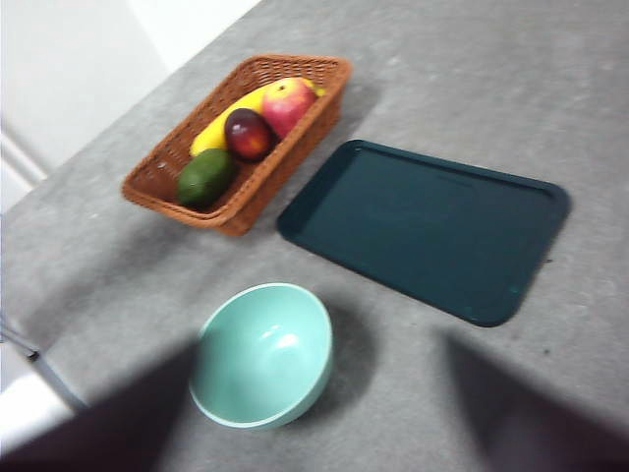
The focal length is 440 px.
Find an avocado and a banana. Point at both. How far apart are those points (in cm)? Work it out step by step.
Avocado: pixel (208, 174), depth: about 51.9 cm
Banana: pixel (210, 138), depth: about 57.6 cm
Offset in the image plane: about 5.6 cm
Depth offset = 57.6 - 51.9 = 5.7 cm
Distance = sqrt(offset in the image plane^2 + depth offset^2) = sqrt(5.6^2 + 5.7^2) = 8.0 cm
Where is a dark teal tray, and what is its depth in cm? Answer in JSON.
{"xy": [455, 235], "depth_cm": 42.4}
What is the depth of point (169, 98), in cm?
78.8
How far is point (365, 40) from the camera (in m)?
0.707
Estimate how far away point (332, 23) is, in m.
0.779
